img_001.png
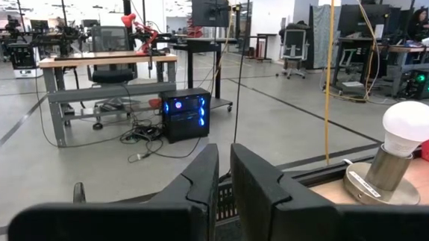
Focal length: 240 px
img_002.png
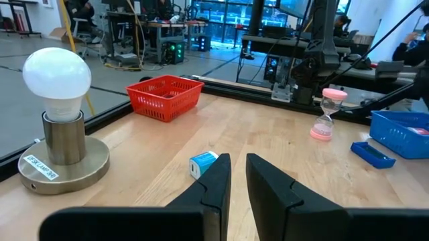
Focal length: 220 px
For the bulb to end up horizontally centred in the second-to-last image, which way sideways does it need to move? left
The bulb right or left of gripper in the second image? left
